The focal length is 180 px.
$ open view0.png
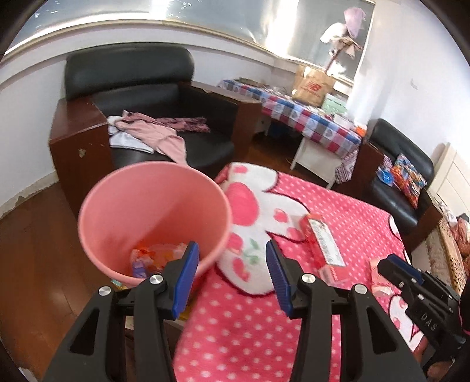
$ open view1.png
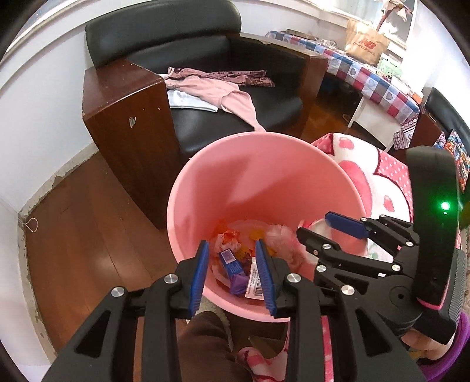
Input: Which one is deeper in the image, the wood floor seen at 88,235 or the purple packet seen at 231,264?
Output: From the camera's viewpoint, the farther of the purple packet seen at 231,264 and the wood floor seen at 88,235 is the wood floor.
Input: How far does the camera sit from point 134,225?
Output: The distance between the lens and point 134,225 is 69.0 centimetres.
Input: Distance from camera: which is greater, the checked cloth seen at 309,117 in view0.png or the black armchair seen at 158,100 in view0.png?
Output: Looking at the checked cloth seen at 309,117 in view0.png and the black armchair seen at 158,100 in view0.png, the one further back is the checked cloth.
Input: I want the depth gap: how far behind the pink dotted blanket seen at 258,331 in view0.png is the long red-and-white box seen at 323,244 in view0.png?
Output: Compared with the pink dotted blanket seen at 258,331 in view0.png, the long red-and-white box seen at 323,244 in view0.png is farther from the lens by 9.4 centimetres.
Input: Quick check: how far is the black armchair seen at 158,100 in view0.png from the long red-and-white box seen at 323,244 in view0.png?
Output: distance from the black armchair seen at 158,100 in view0.png to the long red-and-white box seen at 323,244 in view0.png is roughly 101.7 centimetres
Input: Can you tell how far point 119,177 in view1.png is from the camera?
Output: The picture puts point 119,177 in view1.png at a depth of 38.4 centimetres.
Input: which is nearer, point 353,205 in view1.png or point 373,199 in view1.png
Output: Looking at point 353,205 in view1.png and point 373,199 in view1.png, what sits nearer the lens is point 353,205 in view1.png.
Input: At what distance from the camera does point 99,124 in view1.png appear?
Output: The picture puts point 99,124 in view1.png at a depth of 25.2 centimetres.
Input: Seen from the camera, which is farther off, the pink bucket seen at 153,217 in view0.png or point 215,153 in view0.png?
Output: In terms of distance to the camera, between the pink bucket seen at 153,217 in view0.png and point 215,153 in view0.png the larger belongs to point 215,153 in view0.png.
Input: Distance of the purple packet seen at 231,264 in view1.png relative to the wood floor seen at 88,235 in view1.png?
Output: The estimated distance from the purple packet seen at 231,264 in view1.png to the wood floor seen at 88,235 in view1.png is 78.1 centimetres.
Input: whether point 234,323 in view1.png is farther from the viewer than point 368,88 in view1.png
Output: no
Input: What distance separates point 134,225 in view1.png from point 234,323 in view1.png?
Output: The 3D distance between point 134,225 in view1.png and point 234,323 in view1.png comes to 55.6 centimetres.
